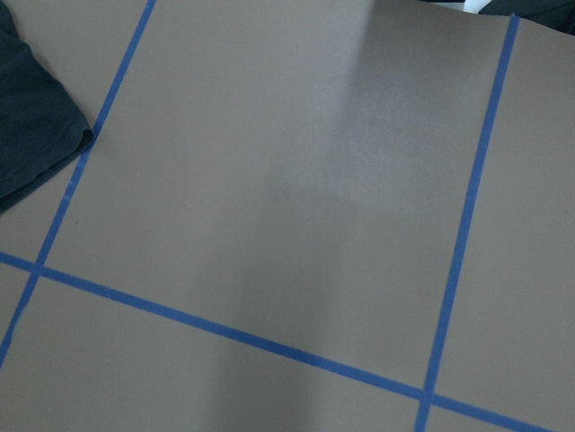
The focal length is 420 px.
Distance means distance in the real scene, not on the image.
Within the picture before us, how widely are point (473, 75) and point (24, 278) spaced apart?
51.8 cm

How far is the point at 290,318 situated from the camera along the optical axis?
40.4 centimetres

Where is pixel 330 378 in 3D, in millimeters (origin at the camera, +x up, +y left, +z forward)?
(-154, -39, 391)

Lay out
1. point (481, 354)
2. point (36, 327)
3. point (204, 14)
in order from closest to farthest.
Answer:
point (481, 354), point (36, 327), point (204, 14)

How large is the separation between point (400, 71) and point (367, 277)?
22.7 cm

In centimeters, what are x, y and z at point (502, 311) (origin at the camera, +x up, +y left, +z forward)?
(-9.2, -20.4, 39.5)

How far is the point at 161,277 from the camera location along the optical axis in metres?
0.419

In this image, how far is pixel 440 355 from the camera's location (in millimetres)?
390

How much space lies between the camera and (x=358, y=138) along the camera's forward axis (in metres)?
0.440

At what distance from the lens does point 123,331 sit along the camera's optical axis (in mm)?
409

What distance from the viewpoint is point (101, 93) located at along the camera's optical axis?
0.468 metres

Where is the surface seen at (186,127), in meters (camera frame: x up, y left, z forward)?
(0.095, 0.111, 0.453)

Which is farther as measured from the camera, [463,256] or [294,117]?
[294,117]

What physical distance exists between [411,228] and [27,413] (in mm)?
415

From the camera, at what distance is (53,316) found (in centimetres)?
41.6

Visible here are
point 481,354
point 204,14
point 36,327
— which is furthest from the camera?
point 204,14

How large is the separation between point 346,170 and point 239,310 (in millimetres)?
179

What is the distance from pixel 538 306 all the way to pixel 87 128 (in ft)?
1.627

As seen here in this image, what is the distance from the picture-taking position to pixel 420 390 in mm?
385

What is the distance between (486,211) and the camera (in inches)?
16.40

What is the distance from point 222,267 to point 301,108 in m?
0.189

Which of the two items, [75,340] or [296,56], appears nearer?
[75,340]

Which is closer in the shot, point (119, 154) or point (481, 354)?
point (481, 354)
